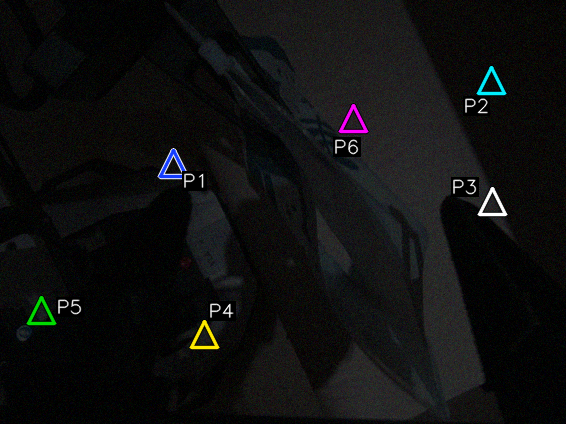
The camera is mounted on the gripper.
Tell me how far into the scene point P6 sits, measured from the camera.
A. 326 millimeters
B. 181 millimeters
A
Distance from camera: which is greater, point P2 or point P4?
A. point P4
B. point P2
A
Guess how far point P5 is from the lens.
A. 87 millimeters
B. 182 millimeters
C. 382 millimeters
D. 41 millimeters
C
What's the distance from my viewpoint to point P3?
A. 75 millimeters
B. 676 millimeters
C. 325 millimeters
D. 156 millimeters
C
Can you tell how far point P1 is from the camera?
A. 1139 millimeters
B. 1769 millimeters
A
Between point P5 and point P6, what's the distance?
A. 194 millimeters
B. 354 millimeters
B
